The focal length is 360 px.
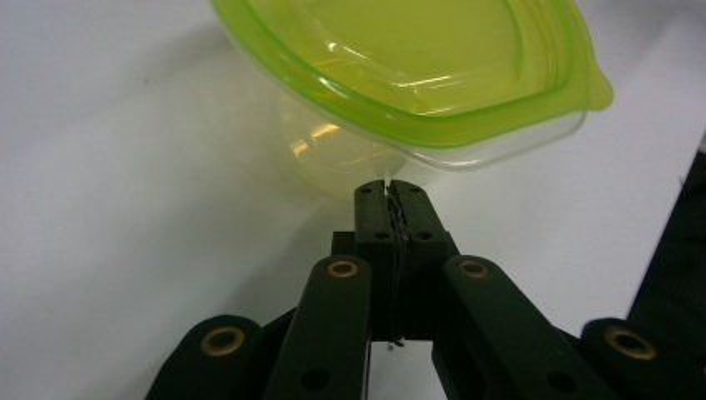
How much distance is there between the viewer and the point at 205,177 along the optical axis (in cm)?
12.6

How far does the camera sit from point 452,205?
0.467ft

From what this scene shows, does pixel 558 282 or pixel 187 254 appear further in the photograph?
pixel 558 282

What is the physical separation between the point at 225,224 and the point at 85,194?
1.75 inches

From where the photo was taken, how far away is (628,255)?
0.499 ft

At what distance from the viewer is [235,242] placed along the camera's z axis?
0.388 ft

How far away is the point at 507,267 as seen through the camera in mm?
137

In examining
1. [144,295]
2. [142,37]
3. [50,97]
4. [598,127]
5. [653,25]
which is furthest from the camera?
[653,25]

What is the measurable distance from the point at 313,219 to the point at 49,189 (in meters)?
0.08

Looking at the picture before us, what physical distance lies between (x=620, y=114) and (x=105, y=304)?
0.24 metres

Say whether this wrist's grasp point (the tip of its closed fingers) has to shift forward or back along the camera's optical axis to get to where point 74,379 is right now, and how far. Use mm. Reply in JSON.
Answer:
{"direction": "back", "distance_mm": 20}

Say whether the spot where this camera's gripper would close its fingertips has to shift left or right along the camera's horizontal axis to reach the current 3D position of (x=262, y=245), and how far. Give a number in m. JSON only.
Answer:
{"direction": "left", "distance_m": 0.040}

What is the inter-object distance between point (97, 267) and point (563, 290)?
0.526 ft

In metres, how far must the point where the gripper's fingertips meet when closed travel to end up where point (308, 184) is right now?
0.03

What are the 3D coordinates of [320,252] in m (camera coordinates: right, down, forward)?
(-0.011, 0.018, 0.123)

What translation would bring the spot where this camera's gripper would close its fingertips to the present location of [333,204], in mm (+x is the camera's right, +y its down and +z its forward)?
(-16, -6, 8)

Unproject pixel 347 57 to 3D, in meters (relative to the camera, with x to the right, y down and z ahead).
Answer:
(-0.003, -0.067, 0.169)

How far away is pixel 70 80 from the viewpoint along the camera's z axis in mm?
131

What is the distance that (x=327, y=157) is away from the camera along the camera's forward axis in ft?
0.43

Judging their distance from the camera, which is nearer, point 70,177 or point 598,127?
point 70,177

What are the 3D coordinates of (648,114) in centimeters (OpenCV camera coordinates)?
(16.4, -4.8, 19.9)

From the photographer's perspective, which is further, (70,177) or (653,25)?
(653,25)

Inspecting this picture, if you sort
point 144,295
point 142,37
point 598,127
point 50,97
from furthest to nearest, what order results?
point 598,127, point 142,37, point 50,97, point 144,295

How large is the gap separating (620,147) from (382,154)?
0.427ft

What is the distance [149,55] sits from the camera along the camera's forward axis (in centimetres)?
14.3

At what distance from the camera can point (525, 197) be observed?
15.4 cm

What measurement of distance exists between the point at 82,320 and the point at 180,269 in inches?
1.09
